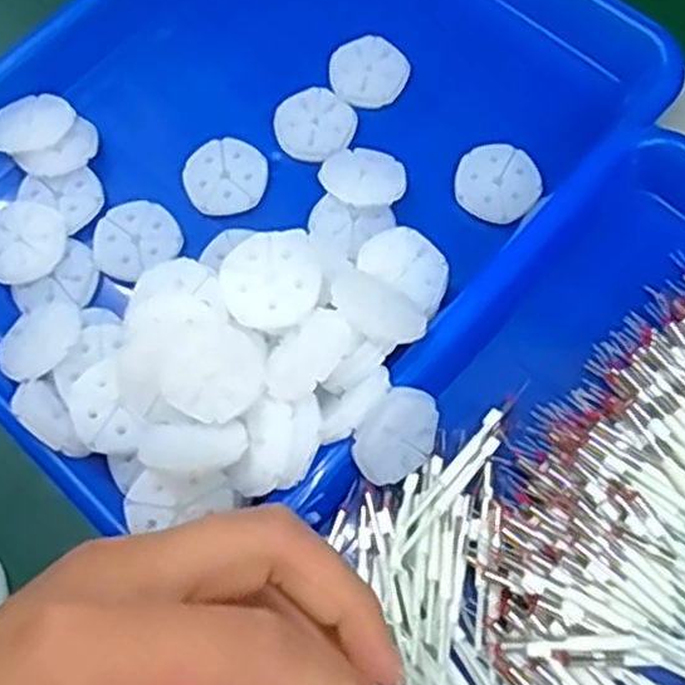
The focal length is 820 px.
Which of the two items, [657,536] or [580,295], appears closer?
[657,536]

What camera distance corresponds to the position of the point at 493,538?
1.044 ft

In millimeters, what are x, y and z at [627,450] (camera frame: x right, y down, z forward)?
(108, 41, 317)

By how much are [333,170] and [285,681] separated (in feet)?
0.754

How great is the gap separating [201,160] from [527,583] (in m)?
0.229

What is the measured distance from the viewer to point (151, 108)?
1.337 feet

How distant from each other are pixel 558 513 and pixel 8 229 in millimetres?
259

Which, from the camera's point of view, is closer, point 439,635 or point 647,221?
point 439,635

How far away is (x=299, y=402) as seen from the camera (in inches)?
11.88

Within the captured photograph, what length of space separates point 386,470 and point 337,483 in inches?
0.78

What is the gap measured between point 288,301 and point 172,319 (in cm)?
4.3

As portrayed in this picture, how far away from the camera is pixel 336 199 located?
14.39 inches

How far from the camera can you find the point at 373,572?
315 millimetres

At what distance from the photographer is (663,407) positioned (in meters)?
0.316

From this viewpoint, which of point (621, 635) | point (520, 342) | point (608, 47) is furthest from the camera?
point (608, 47)

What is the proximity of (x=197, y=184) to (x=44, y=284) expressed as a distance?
8.1 cm

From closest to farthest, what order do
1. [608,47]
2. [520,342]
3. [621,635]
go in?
[621,635], [520,342], [608,47]

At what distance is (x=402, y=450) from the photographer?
1.050ft

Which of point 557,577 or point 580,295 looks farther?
point 580,295

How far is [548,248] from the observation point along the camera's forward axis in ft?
1.137

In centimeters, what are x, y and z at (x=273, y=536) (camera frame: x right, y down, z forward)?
(-1.9, 5.4, 23.7)

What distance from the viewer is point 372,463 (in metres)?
0.316

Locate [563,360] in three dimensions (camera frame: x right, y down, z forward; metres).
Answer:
(0.093, 0.007, 0.347)
